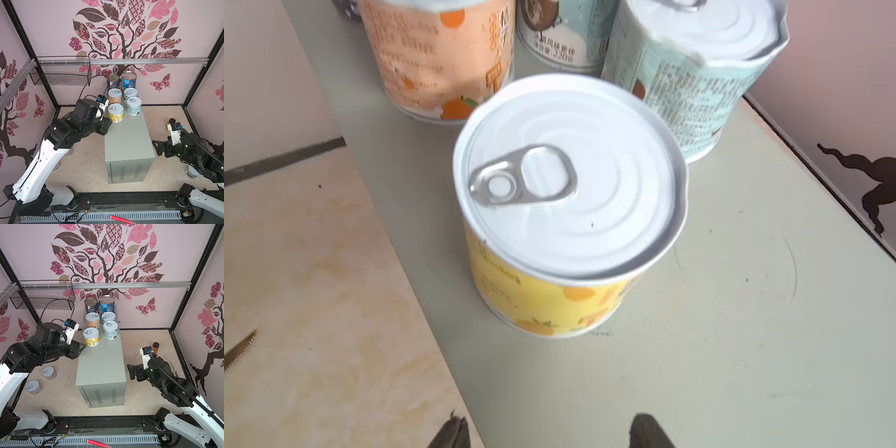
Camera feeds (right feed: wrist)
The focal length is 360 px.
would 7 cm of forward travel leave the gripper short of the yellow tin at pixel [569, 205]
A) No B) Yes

A

